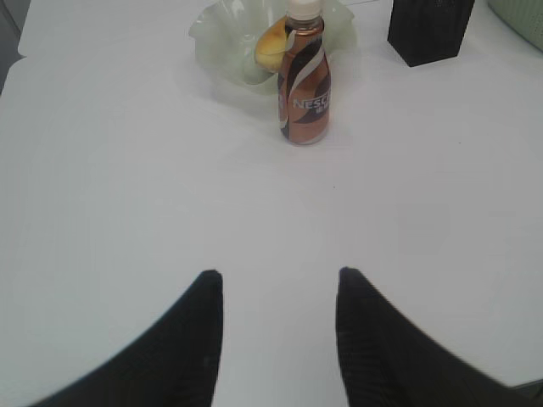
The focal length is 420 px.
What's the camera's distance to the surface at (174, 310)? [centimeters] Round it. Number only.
9
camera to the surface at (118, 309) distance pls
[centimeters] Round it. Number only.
37
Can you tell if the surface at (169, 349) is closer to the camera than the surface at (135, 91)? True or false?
True.
